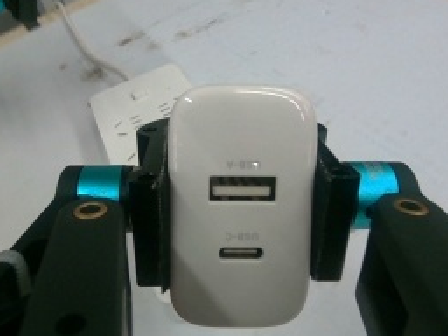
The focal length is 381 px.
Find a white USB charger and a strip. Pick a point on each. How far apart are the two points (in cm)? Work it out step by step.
White USB charger: pixel (240, 203), depth: about 9.2 cm
Strip: pixel (128, 112), depth: about 31.7 cm
Offset in the image plane: about 8.8 cm
Depth offset = 31.7 - 9.2 = 22.5 cm
Total distance = sqrt(offset in the image plane^2 + depth offset^2) = sqrt(8.8^2 + 22.5^2) = 24.2 cm
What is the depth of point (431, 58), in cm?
32.7
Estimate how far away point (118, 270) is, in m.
0.061
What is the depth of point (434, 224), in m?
0.071
